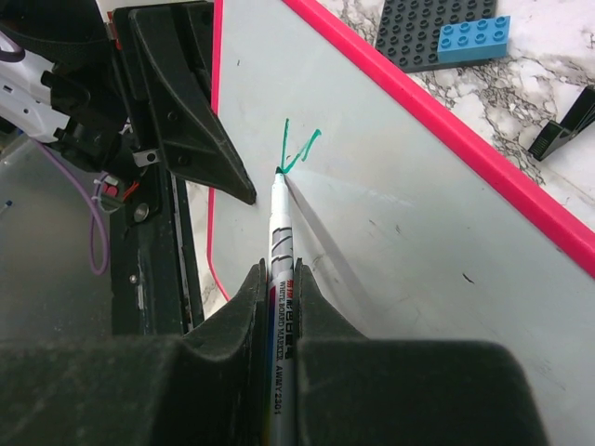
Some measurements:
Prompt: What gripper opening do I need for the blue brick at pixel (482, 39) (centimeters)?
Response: 3.8 cm.

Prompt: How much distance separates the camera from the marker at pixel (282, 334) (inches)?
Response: 4.0 in.

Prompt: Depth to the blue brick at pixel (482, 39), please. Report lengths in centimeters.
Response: 35.1 cm.

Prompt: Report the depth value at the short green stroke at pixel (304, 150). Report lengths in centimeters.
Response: 15.5 cm.

